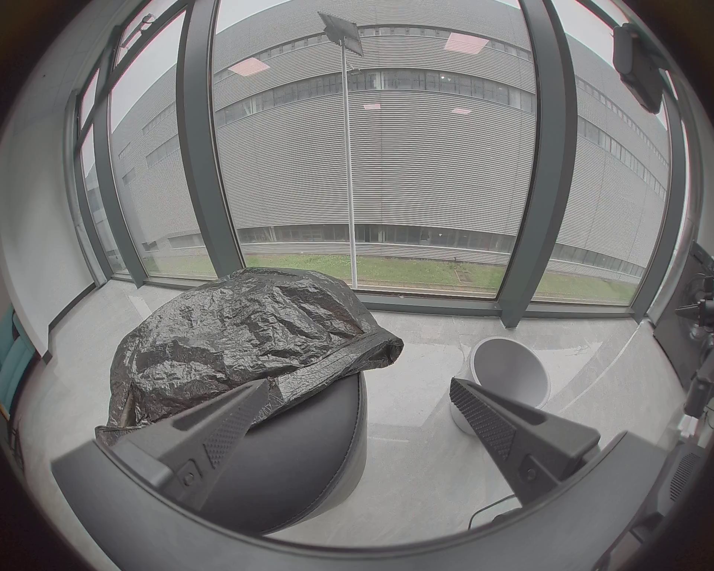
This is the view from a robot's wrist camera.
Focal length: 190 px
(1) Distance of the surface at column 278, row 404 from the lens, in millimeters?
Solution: 150
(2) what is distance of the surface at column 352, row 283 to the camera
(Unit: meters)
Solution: 0.942
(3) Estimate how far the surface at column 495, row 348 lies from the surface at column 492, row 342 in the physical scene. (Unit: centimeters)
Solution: 2.8
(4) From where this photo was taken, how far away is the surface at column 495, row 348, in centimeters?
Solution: 44.8
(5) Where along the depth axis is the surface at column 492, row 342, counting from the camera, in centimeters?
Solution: 44.2
